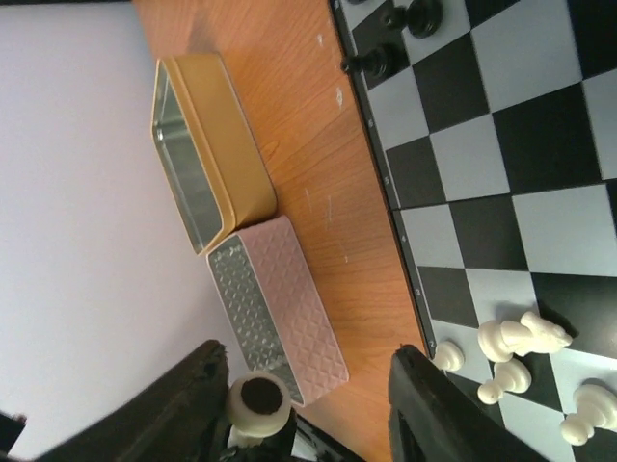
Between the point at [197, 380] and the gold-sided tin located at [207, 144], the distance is 12.1 inches.
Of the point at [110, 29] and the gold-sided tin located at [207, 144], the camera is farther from the point at [110, 29].
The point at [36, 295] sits 21.9 inches from the camera.
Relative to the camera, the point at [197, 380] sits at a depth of 2.7 inches.
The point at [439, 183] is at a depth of 6.9 inches.
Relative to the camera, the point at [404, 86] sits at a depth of 6.9 inches.
